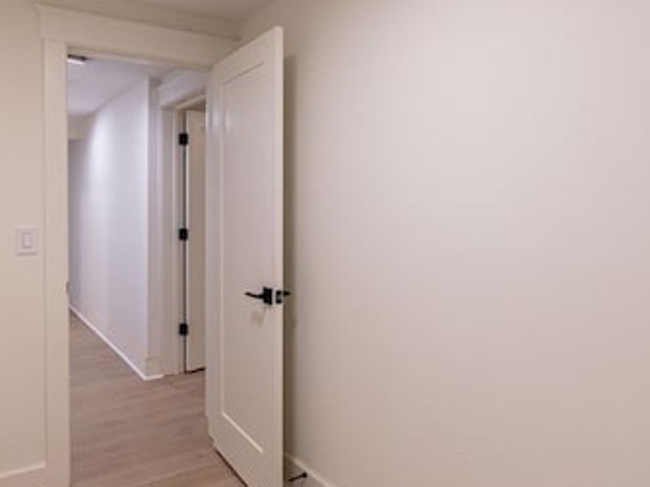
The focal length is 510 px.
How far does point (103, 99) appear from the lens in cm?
515

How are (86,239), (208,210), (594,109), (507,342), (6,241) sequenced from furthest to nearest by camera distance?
1. (86,239)
2. (208,210)
3. (6,241)
4. (507,342)
5. (594,109)

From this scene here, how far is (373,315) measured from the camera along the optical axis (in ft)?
6.63

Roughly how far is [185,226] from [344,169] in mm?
2402

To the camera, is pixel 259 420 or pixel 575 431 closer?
pixel 575 431

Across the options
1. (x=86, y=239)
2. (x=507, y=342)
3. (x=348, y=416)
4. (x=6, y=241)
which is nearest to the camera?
(x=507, y=342)

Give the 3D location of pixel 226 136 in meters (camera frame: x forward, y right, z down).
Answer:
(2.77, -0.49, -0.57)

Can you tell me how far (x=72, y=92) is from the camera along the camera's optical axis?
484 cm

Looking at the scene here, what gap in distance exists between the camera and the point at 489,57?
4.77ft

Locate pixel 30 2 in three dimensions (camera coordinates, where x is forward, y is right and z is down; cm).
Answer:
(255, -132, -112)

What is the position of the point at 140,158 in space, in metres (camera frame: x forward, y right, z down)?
(4.37, -1.43, -0.70)

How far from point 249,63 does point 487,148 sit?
141 cm

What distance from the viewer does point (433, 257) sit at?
172 centimetres

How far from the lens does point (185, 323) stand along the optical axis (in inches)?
172

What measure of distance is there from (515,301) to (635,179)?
492 mm

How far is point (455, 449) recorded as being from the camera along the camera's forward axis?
5.48 ft

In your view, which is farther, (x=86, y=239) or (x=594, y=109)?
(x=86, y=239)

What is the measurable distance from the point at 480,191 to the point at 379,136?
560 millimetres

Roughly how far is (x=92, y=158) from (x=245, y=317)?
4105 millimetres

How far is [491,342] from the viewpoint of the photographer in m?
1.51

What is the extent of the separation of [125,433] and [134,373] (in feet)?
3.84

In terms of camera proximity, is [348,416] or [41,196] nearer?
[348,416]

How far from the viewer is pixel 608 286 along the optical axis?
3.85 ft
